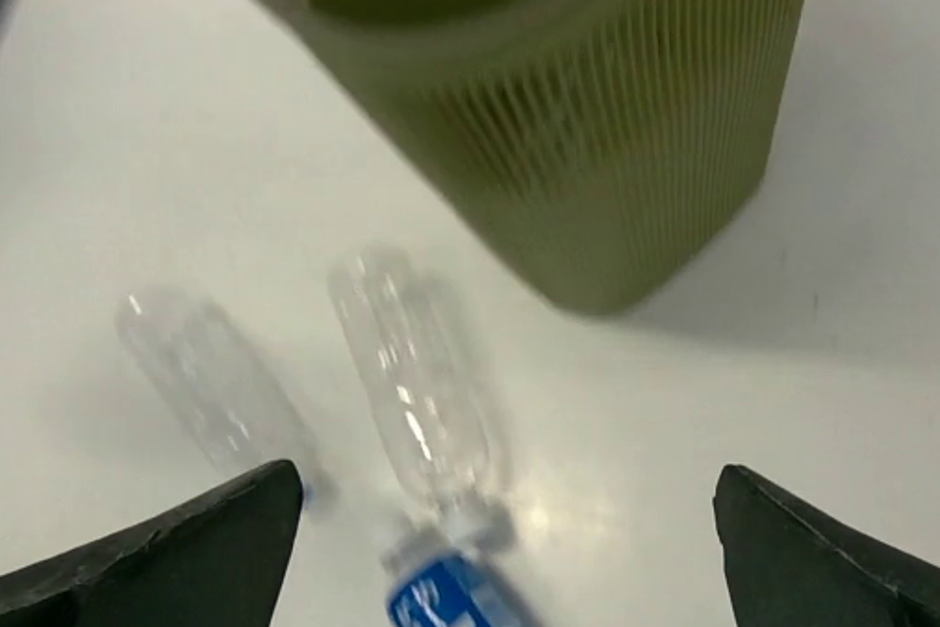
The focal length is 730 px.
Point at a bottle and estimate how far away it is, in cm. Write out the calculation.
Location: (178, 336)
Edges: (185, 428), (265, 368)
Size in the image = √((265 − 185)² + (428 − 368)²) = 100 px
Actual size ≈ 8.0 cm
Depth = focal length × actual size / size in the image = 730 × 8.0 / 100 = 58.4 cm
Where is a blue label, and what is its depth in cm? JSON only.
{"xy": [455, 622], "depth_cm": 41.7}
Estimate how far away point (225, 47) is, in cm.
66.3
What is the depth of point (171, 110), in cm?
66.0
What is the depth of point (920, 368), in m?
0.445
